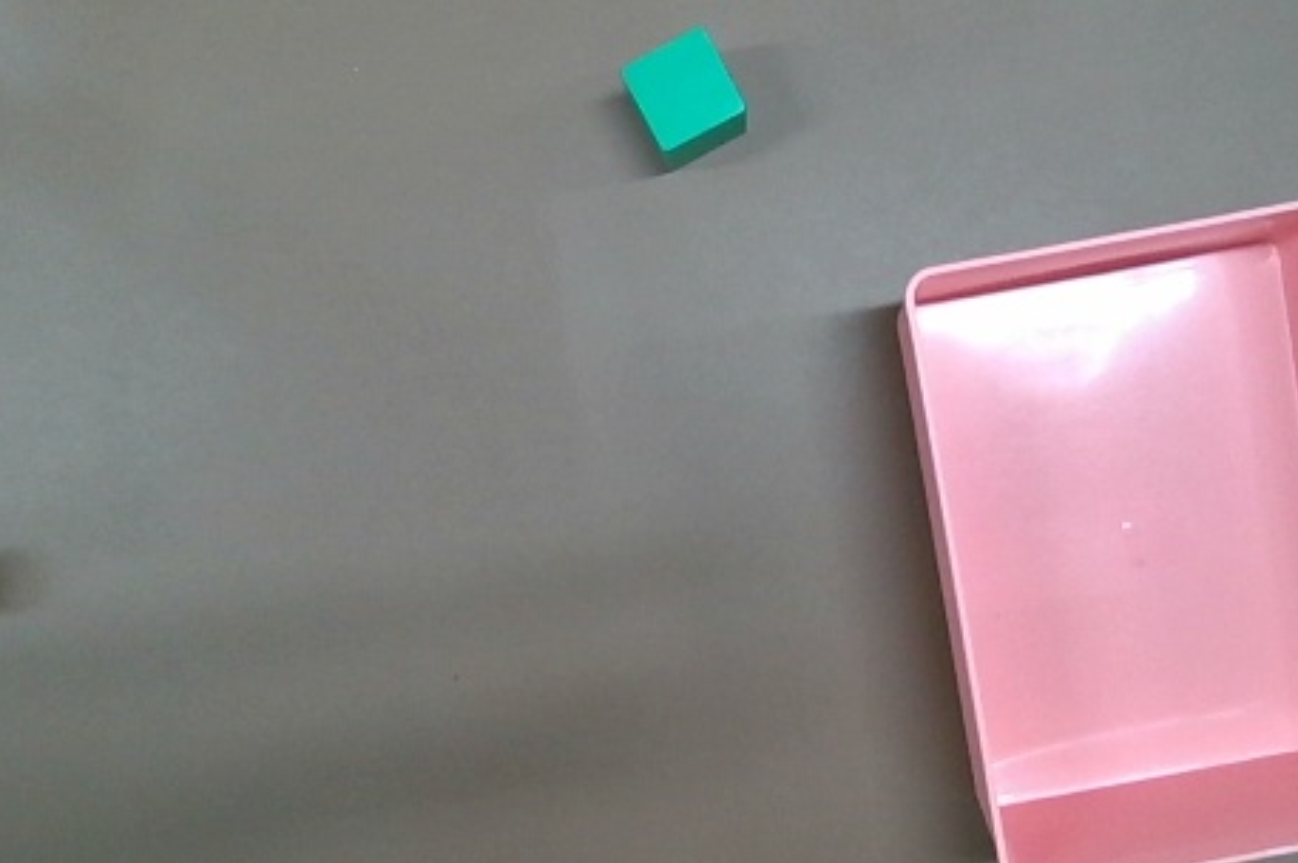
**Question:** Which way, right or left, should you tell someone standing in front of the camera and facing it to turn so the pink bin at (1174, 441) is straight ahead?
**Answer:** left

**Question:** Suppose a robot drags the pink bin at (1174, 441) a little to the left. Relative to the image, is that away from the centre or toward the centre?
**Answer:** toward the centre

